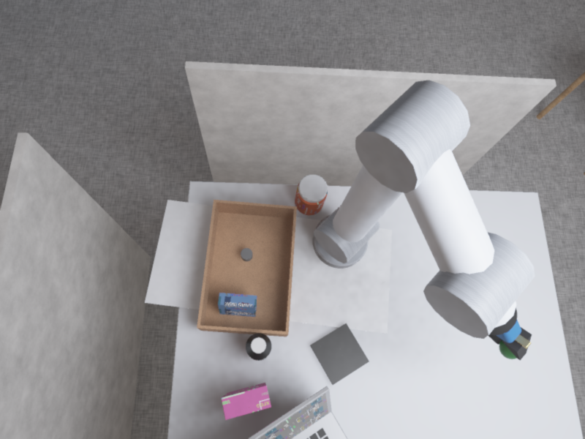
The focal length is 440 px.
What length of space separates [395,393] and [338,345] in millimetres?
166

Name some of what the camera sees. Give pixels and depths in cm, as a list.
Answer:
- box [246, 401]: 82.2 cm
- cylinder [246, 254]: 107.1 cm
- jar [311, 194]: 104.8 cm
- tile [339, 353]: 103.0 cm

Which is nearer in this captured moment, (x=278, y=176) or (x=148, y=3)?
(x=278, y=176)

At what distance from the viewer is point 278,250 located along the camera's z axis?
110.2cm

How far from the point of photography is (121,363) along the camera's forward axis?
1.606 m

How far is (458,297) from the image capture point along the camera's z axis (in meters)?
0.580

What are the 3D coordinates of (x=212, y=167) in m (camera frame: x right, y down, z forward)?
(-0.298, -0.192, 1.646)

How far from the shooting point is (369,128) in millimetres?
567

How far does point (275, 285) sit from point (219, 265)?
0.473 ft

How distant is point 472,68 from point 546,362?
6.072 ft

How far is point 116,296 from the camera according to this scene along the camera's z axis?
1.538m

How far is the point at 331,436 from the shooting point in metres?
0.969

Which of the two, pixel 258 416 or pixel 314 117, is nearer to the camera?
pixel 258 416

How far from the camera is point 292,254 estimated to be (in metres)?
1.028

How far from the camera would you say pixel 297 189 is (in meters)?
1.069

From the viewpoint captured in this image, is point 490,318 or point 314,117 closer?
point 490,318

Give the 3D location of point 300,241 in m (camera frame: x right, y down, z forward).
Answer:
(0.021, 0.056, 1.117)

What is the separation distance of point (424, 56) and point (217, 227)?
1.860 m
